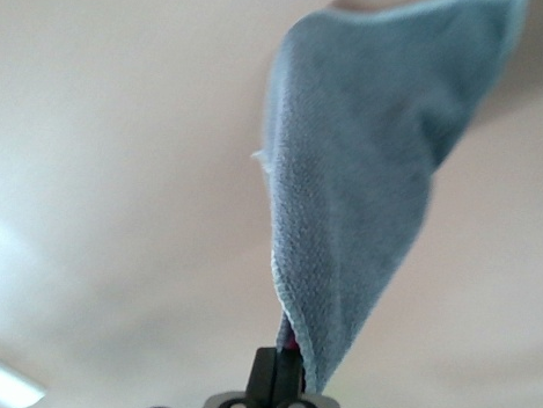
farther one between the towel at (x=371, y=165) and the surface at (x=398, y=21): The surface at (x=398, y=21).
the surface at (x=337, y=384) or the surface at (x=296, y=228) in front: The surface at (x=296, y=228).
closest between the surface at (x=475, y=103) and the surface at (x=515, y=380): The surface at (x=475, y=103).
the surface at (x=168, y=81) distance to camera: 380 mm.
the surface at (x=255, y=300) depth estimate: 530 mm.
the towel at (x=371, y=165)–the surface at (x=337, y=384) distance: 442 mm.
Euclidean the surface at (x=515, y=380)–the surface at (x=255, y=300): 322 mm.
